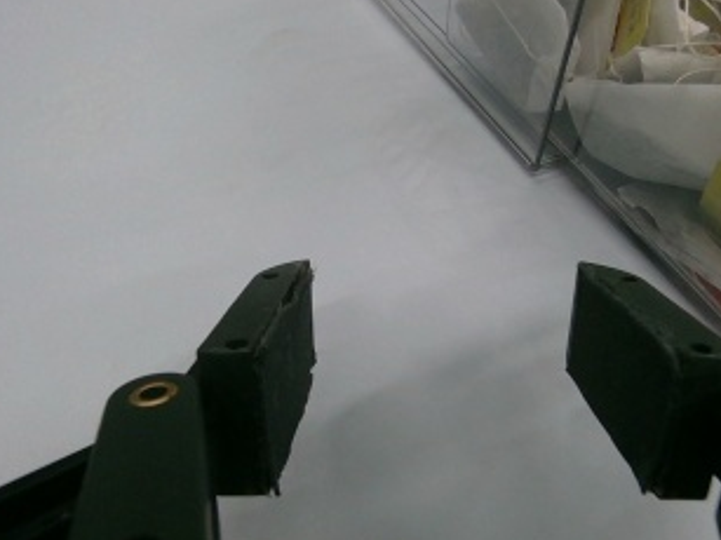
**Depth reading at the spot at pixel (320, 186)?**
16.6 centimeters

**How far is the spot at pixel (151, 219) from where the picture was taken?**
16.2 centimeters

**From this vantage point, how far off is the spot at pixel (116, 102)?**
20.1 centimeters

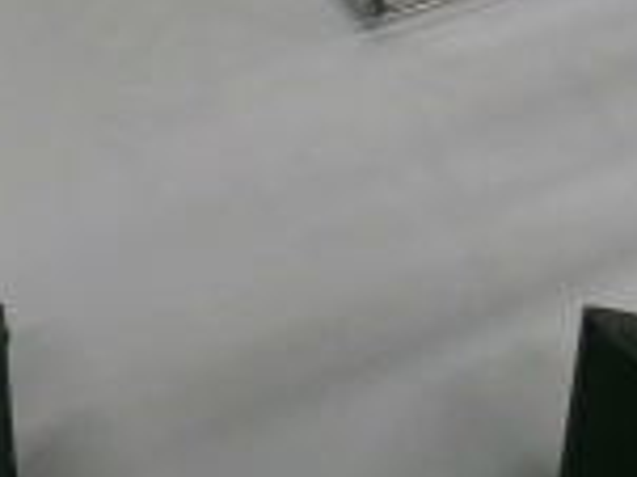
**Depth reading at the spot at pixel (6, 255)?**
11.9 centimeters

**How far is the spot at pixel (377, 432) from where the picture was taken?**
11.1 centimeters

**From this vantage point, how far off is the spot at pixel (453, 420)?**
11.3 centimeters

